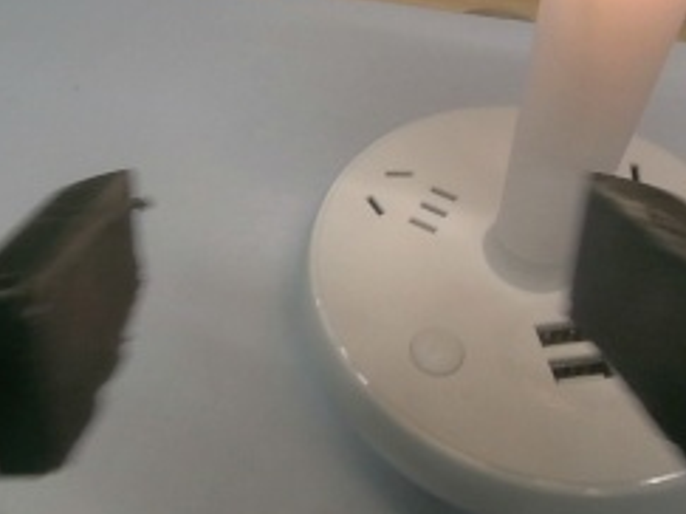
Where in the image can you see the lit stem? 614,24
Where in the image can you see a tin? not in view
